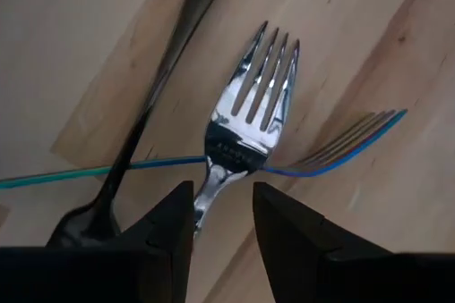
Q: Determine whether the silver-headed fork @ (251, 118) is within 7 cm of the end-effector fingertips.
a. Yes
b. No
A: a. Yes
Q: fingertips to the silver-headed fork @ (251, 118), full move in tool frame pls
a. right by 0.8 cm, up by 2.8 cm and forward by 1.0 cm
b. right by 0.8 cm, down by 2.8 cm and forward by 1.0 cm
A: a. right by 0.8 cm, up by 2.8 cm and forward by 1.0 cm
